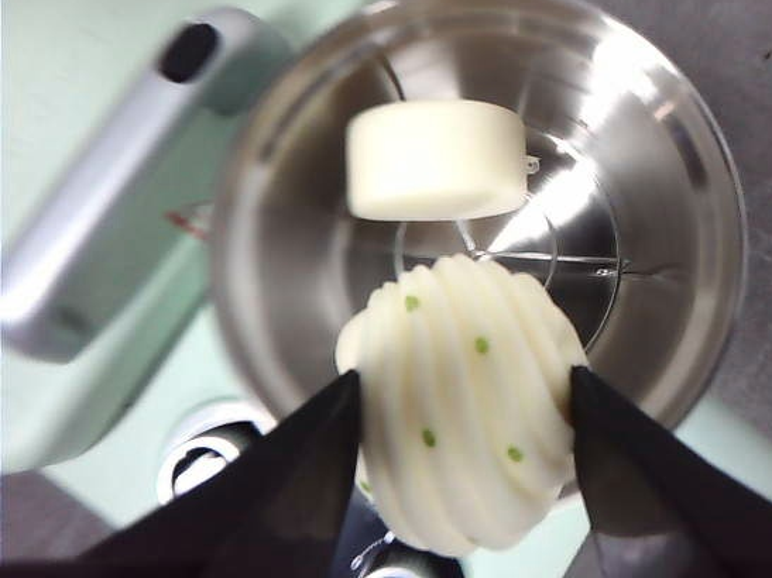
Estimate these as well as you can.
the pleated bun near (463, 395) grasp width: 0.037 m
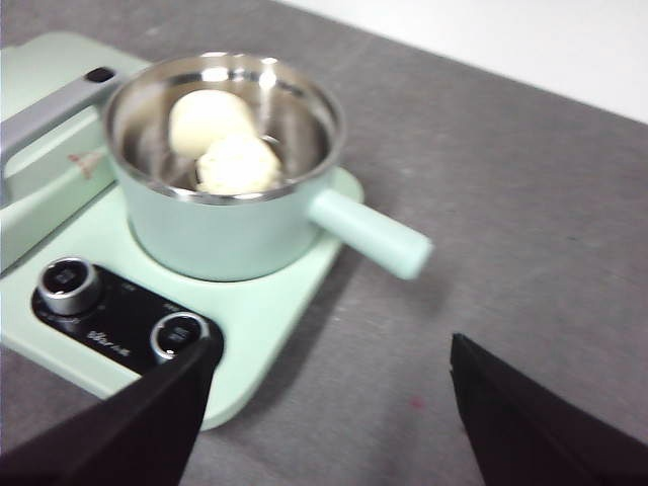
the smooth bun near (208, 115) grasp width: 0.042 m
